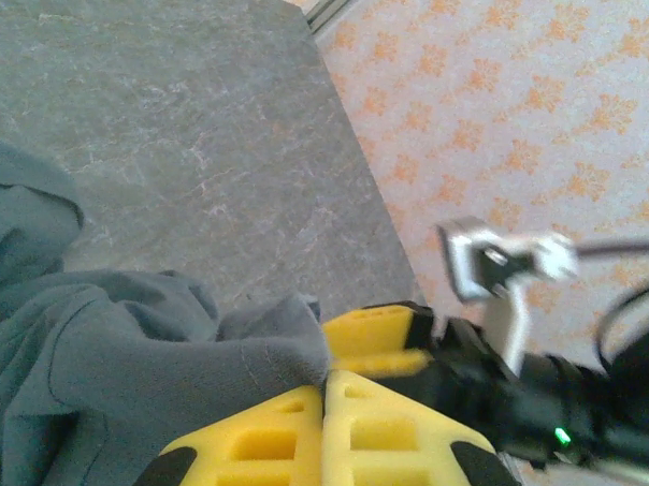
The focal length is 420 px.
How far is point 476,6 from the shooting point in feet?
2.137

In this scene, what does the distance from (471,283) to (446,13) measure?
62.0 centimetres

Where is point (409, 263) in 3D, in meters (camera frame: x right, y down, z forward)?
(0.146, 0.035, 0.728)

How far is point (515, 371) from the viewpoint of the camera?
0.218 metres

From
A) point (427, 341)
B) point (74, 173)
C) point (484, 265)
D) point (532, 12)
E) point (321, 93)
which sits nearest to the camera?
point (484, 265)

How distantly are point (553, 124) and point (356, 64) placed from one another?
36.6 centimetres

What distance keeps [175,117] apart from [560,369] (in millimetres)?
434

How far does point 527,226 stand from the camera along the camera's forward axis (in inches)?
26.16

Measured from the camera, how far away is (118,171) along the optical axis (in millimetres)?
396

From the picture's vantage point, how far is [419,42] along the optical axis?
714 millimetres

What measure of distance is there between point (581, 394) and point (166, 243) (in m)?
0.351

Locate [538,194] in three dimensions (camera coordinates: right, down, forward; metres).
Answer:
(0.327, -0.074, 0.646)

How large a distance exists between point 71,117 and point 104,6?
160 millimetres

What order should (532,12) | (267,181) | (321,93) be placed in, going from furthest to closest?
(321,93) > (532,12) > (267,181)

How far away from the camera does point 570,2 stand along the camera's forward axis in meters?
0.581

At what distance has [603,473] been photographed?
0.733ft

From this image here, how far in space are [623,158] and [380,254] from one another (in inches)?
14.14

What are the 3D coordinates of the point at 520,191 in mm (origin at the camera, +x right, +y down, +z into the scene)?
(306, -81, 661)

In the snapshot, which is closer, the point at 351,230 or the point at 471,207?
the point at 351,230

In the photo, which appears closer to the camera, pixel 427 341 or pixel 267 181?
pixel 427 341

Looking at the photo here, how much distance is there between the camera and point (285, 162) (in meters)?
0.581

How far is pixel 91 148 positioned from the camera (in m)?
0.384

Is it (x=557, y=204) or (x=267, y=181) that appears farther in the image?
(x=557, y=204)
